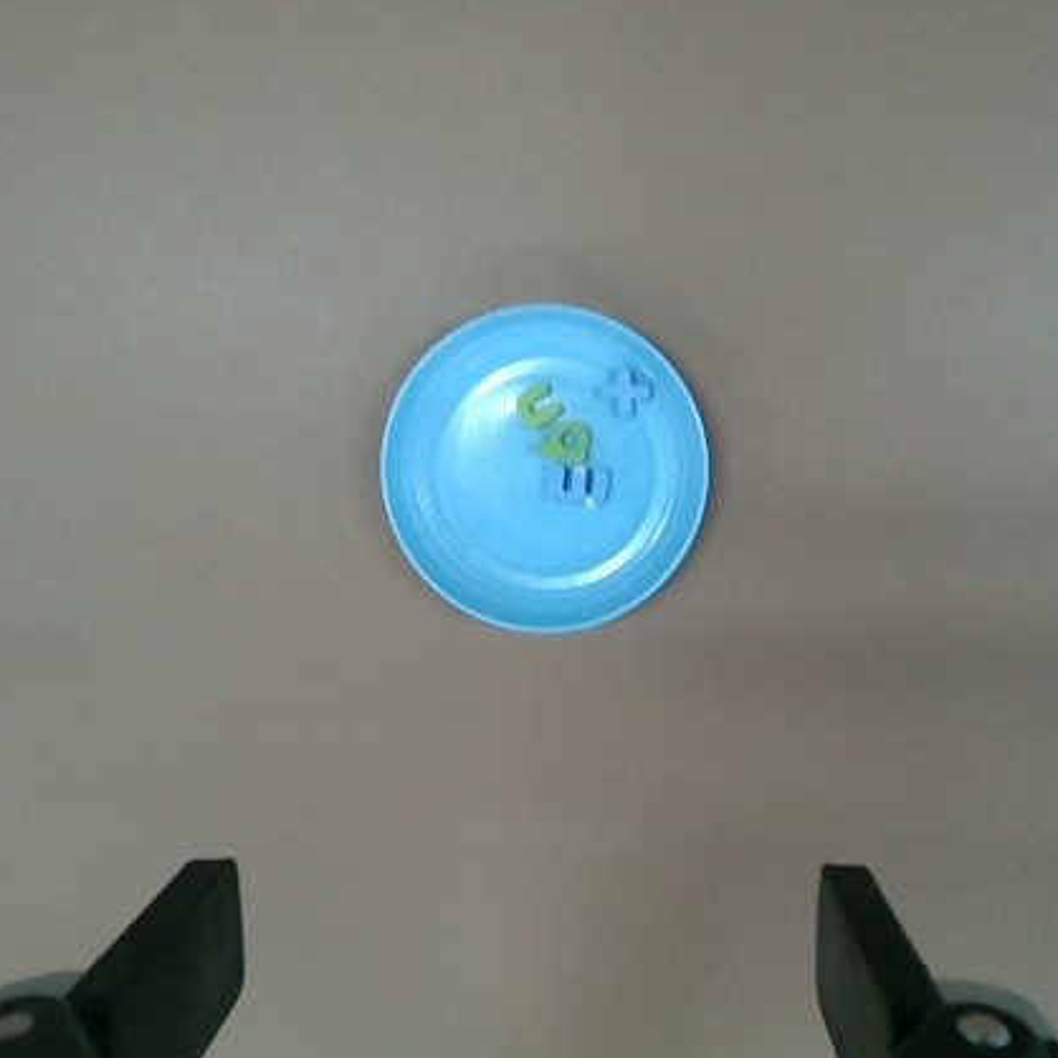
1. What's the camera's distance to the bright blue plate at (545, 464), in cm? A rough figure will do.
Depth: 62cm.
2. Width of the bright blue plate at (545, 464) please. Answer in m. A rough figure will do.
Around 0.20m, I'd say.
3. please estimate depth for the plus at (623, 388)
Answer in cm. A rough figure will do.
Roughly 61cm.
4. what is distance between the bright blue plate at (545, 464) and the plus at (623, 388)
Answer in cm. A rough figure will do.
They're about 7cm apart.
